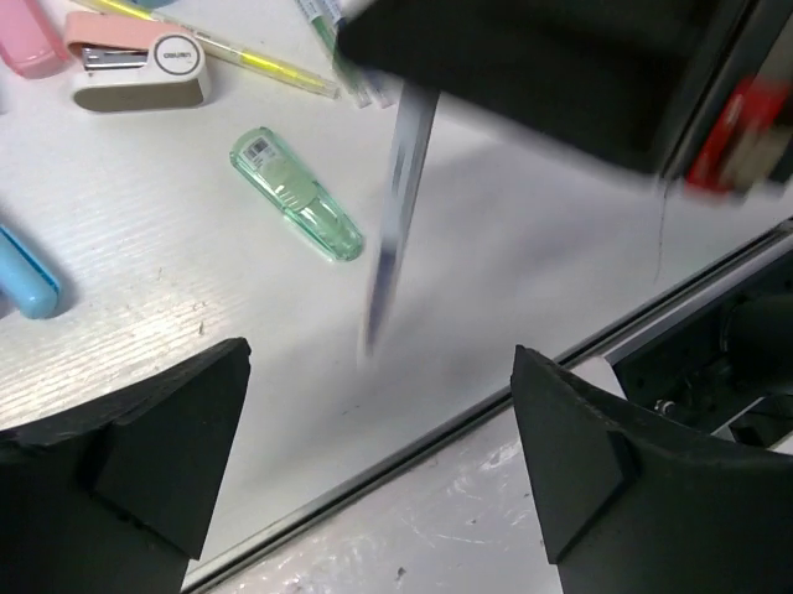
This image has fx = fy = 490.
Prompt: Would you say the yellow pen at pixel (229, 52) is less than 50cm from the gripper's fingertips? (Y/N)
Response: Y

Prompt: Work out how far the gripper fingertips are from the blue tape dispenser at pixel (31, 287). No need to be exact.
Response: 18cm

Prompt: How far forward must the end effector still travel before its fingertips come level with the pink case at pixel (34, 52)? No need to be exact.
Response: 16cm

Prompt: How far must the fingertips go to be at the green pen at pixel (362, 98)? No need to be exact.
Response: 19cm

Prompt: is the gripper right of the pink case at pixel (34, 52)
(Y/N)
Response: Y

